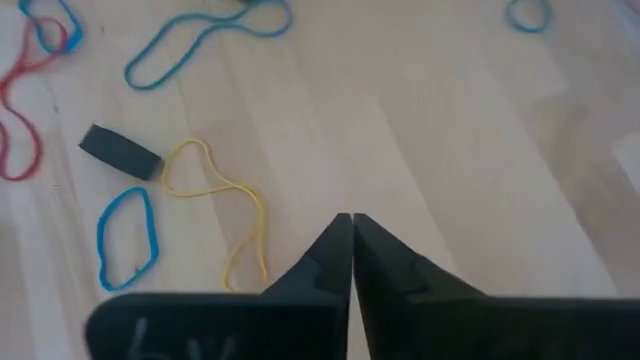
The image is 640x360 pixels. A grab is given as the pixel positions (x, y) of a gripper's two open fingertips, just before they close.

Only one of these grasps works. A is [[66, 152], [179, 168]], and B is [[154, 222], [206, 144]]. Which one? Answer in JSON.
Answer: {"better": "A", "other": "misses"}

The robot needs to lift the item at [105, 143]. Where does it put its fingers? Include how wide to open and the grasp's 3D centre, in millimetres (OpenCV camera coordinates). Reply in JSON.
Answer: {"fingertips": [[106, 180], [140, 128]], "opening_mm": 44, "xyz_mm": [-143, -17, 237]}

